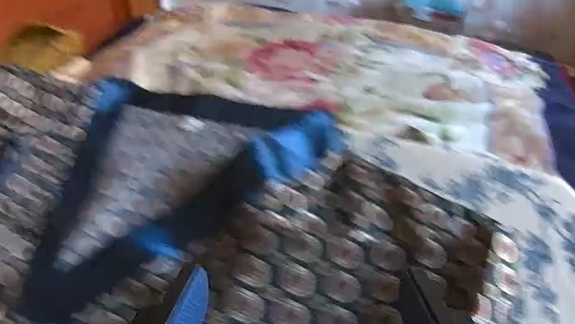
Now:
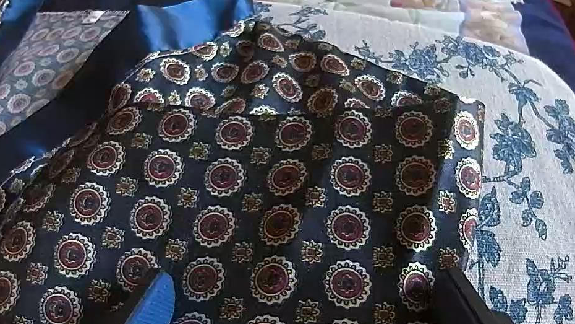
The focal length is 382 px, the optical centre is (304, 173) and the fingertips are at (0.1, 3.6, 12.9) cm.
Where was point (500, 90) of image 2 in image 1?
[528, 211]
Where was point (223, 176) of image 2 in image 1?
[342, 286]
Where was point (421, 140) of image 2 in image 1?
[476, 259]
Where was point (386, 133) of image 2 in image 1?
[451, 253]
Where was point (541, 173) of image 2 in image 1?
[557, 277]
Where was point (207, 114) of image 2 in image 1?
[322, 237]
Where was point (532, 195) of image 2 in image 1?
[548, 294]
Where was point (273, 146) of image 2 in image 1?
[374, 264]
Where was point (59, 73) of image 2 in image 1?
[174, 180]
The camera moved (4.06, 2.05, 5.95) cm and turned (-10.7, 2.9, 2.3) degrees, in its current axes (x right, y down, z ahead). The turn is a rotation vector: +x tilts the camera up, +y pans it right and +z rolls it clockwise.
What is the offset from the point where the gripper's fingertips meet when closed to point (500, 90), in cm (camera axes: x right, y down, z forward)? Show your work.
Match in image 1: (528, 211)
Lens distortion: too large to triangulate
Depth by eye ≈ 18.1 cm
Right of the camera ≈ 10.5 cm
Down from the camera ≈ -4.4 cm
From the fingertips = (right, down, depth) - fingertips = (10.5, -4.4, 18.1) - (0.1, 3.6, 12.9) = (10.4, -8.0, 5.2) cm
Is that point where the fingertips would close? no
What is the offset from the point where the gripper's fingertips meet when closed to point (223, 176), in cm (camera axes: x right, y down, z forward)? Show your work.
Match in image 1: (342, 286)
Lens distortion: small
Without the rotation = (342, 286) rotated by (10.7, -2.9, -2.3) degrees = (324, 210)
Parallax in x = 324 - 223 = 101 px
Pixels from centre = 324 - 304 = 20 px
Depth = (focal length × move right - pixels from centre × move ahead) / parallax = (382 × 4.06 - 20 × 5.95) / 101 = (1550.92 - 119) / 101 = 1431.92 / 101 = 14.2 cm
Right of the camera = (x - centre x) × depth / focal length = (223 - 304) × 14.2 / 382 = -3.0 cm
Down from the camera = (y - centre y) × depth / focal length = (176 - 173) × 14.2 / 382 = 0.1 cm
From the fingertips = (right, down, depth) - fingertips = (-3.0, 0.1, 14.2) - (0.1, 3.6, 12.9) = (-3.1, -3.5, 1.3) cm
Is that point where the fingertips would close? no
